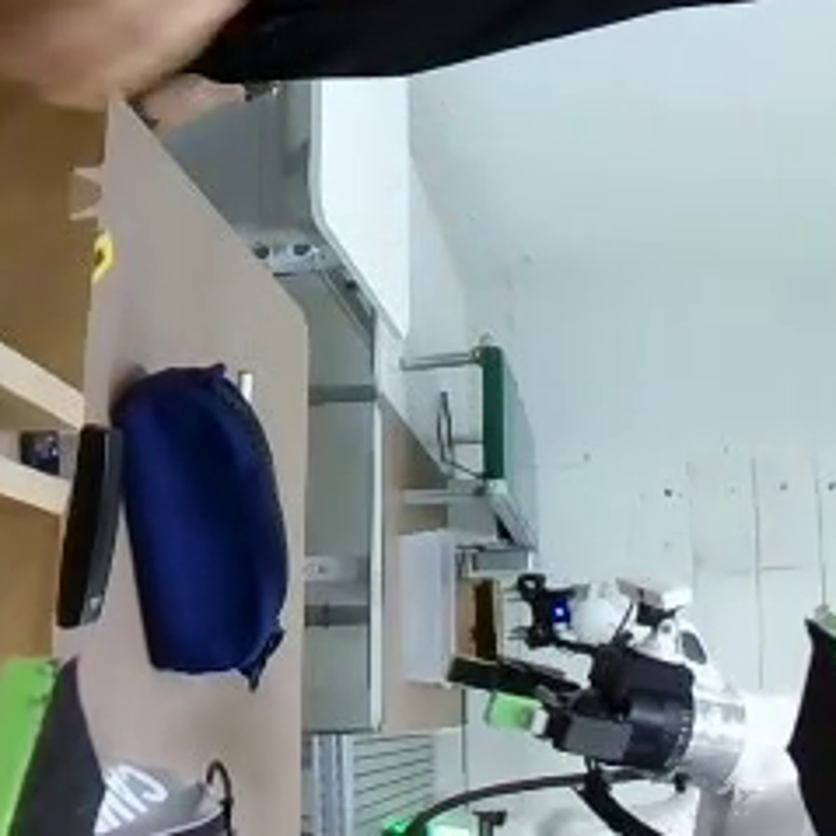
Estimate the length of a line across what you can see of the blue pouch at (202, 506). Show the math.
Actual size: about 22.0 cm
Edges: (179, 367), (230, 671)
Size in the image = sqrt((230 - 179)^2 + (671 - 367)^2) = 308 px
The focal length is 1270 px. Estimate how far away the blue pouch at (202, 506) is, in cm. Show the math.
Distance = focal length * actual size / size in the image = 1270 * 22.0 / 308 = 90.7 cm
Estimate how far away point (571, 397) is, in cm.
351.5
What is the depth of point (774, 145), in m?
2.993
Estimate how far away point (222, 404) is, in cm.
87.0
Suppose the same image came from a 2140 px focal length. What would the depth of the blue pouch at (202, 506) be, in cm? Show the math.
Distance = focal length * actual size / size in the image = 2140 * 22.0 / 308 = 152.9 cm
